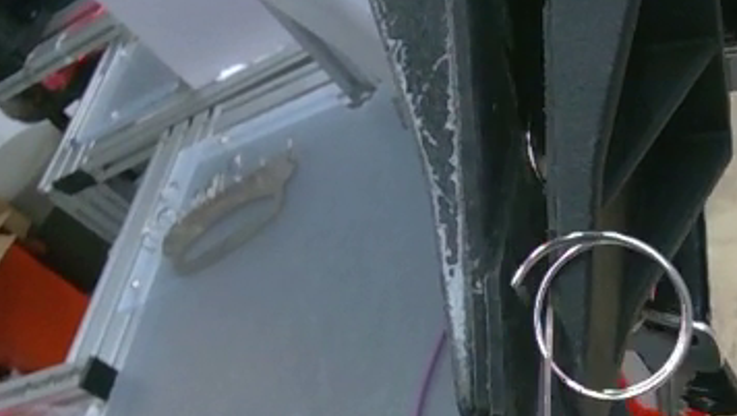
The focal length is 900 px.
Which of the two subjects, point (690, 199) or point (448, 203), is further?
point (690, 199)

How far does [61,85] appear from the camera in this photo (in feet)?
5.259

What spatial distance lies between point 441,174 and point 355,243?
550 millimetres

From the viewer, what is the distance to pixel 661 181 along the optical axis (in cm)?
16.5

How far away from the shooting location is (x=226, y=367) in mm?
694

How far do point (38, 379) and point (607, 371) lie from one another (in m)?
0.745

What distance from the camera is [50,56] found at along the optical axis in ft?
5.089

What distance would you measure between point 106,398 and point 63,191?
1.898 feet

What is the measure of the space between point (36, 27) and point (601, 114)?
1652mm

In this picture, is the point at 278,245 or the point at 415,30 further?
the point at 278,245

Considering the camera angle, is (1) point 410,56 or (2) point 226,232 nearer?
(1) point 410,56

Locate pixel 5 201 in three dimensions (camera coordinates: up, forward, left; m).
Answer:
(0.004, 2.487, 0.884)

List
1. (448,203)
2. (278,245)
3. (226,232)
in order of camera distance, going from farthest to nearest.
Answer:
1. (226,232)
2. (278,245)
3. (448,203)

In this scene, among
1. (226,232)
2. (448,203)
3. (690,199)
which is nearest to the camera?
(448,203)

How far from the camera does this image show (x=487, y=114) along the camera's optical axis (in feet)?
0.460

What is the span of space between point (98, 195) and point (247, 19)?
0.382 metres

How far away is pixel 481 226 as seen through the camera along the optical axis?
0.443 feet

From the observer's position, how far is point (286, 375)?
64.2 cm

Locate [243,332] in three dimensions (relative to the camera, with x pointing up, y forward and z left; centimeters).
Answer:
(-9.5, 70.6, 9.1)

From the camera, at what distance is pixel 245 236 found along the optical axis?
0.789 metres

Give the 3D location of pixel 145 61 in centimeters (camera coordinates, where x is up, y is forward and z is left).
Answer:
(19.4, 133.7, 29.1)

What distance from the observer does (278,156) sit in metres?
0.842
